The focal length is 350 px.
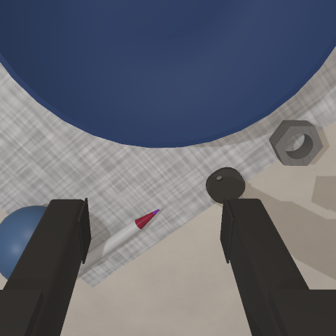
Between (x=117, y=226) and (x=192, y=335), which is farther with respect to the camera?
(x=192, y=335)

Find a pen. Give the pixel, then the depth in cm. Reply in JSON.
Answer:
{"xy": [115, 241], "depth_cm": 24.9}

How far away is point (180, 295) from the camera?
283 mm

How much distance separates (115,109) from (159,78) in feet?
0.106

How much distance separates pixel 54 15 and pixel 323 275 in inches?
10.31

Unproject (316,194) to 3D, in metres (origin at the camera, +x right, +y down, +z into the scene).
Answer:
(0.103, 0.018, 0.250)

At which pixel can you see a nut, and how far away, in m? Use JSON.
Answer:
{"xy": [304, 150], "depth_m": 0.228}

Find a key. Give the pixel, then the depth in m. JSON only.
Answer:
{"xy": [225, 185], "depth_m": 0.241}

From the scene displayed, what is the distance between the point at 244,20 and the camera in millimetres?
196

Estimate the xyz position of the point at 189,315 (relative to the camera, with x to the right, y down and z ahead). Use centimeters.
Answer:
(1.8, 12.1, 29.2)

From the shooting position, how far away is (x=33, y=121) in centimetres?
22.1

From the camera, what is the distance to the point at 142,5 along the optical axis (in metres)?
0.193

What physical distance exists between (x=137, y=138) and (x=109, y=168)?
0.056 metres

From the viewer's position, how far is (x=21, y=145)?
22.7 cm

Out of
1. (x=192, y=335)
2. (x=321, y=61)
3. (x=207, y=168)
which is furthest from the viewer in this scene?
(x=192, y=335)

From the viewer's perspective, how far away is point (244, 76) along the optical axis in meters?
0.195

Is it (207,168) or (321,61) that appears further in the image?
(207,168)

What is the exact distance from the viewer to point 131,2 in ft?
0.632

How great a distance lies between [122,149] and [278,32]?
0.374 feet

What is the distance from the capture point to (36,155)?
0.755 feet
